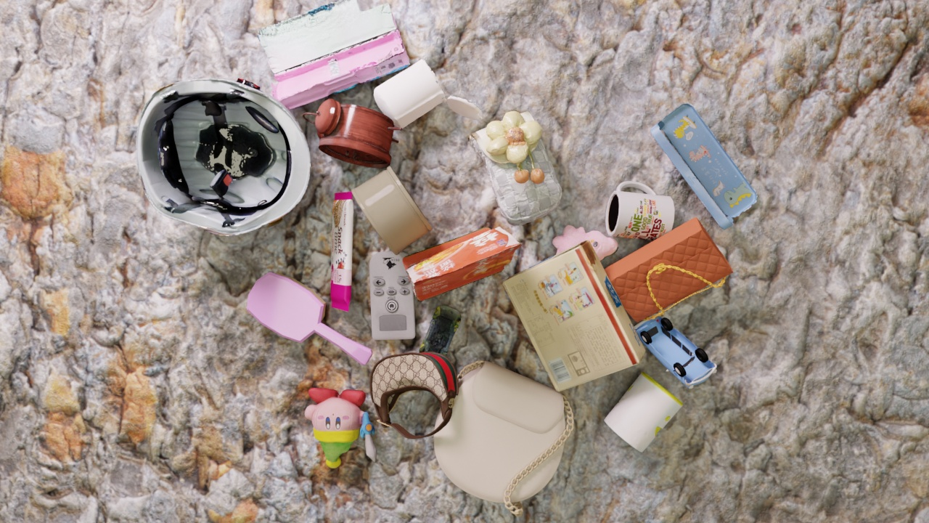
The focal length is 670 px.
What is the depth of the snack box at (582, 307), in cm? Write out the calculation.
Edge pixels: (544, 260), (603, 377)
Actual span ≈ 21.2 cm
Span in the image = √((603 − 544)² + (377 − 260)²) = 131 px
Distance = focal length × actual span / span in the image = 670 × 21.2 / 131 = 108.4 cm
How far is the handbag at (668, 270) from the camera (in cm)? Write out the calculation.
Edge pixels: (620, 301), (717, 246)
Actual span ≈ 18.0 cm
Span in the image = √((717 − 620)² + (301 − 246)²) = 112 px
Distance = focal length × actual span / span in the image = 670 × 18.0 / 112 = 107.7 cm
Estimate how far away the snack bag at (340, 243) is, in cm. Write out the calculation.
Edge pixels: (344, 191), (339, 309)
Actual span ≈ 19.8 cm
Span in the image = √((344 − 339)² + (309 − 191)²) = 118 px
Distance = focal length × actual span / span in the image = 670 × 19.8 / 118 = 112.4 cm
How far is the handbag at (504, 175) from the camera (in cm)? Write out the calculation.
Edge pixels: (505, 113), (546, 214)
Actual span ≈ 17.6 cm
Span in the image = √((546 − 505)² + (214 − 113)²) = 109 px
Distance = focal length × actual span / span in the image = 670 × 17.6 / 109 = 108.2 cm
